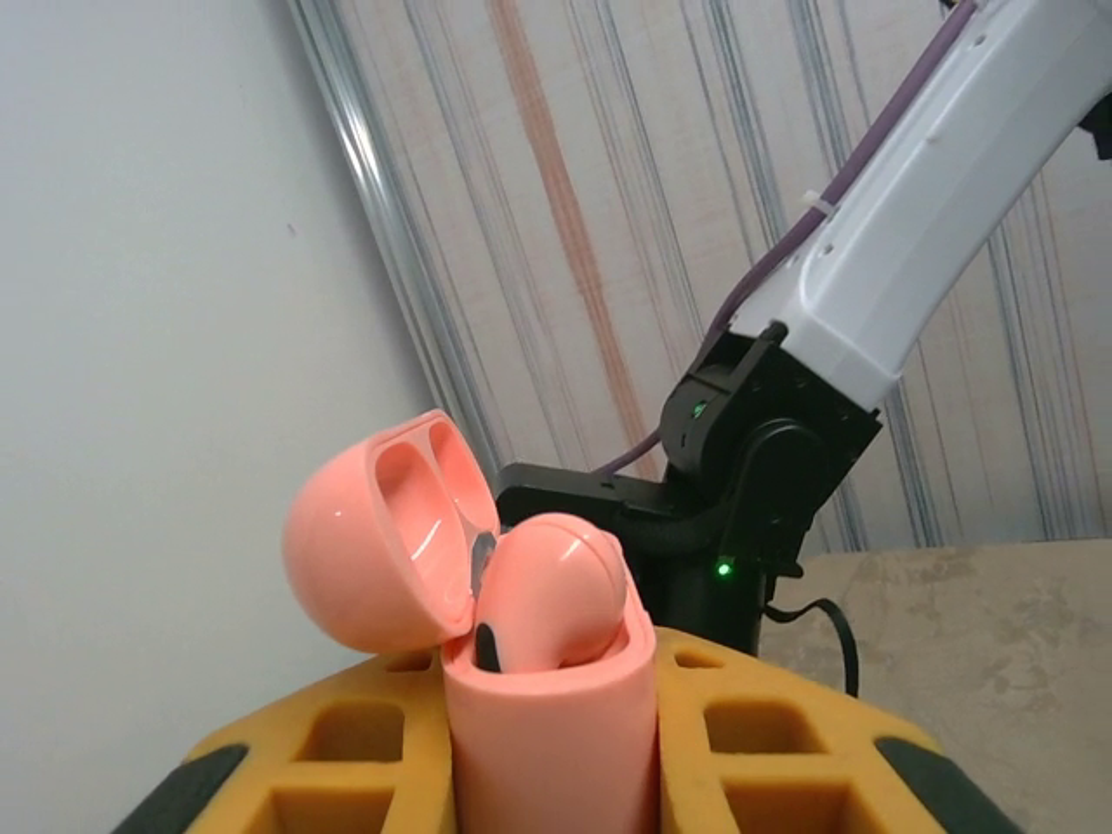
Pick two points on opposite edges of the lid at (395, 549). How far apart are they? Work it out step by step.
Actual size ~ 2.0 cm
Endpoints: (354, 447), (434, 645)
Apparent size = sqrt((434 - 354)**2 + (645 - 447)**2) = 214 px
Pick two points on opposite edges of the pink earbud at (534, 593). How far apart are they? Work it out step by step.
Actual size ~ 1.5 cm
Endpoints: (478, 593), (624, 593)
Apparent size = 624 - 478 = 146 px
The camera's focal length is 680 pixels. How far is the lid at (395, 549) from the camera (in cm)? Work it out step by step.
Distance = focal length * actual size / apparent size = 680 * 2.0 / 214 = 6.4 cm
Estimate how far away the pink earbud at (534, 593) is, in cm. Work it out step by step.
Distance = focal length * actual size / apparent size = 680 * 1.5 / 146 = 7.0 cm
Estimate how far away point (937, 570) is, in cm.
62.3
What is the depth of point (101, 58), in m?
0.693
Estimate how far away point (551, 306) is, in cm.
86.0
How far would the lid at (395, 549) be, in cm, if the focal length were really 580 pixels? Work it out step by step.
Distance = focal length * actual size / apparent size = 580 * 2.0 / 214 = 5.4 cm
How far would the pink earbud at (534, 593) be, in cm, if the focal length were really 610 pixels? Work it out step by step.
Distance = focal length * actual size / apparent size = 610 * 1.5 / 146 = 6.3 cm
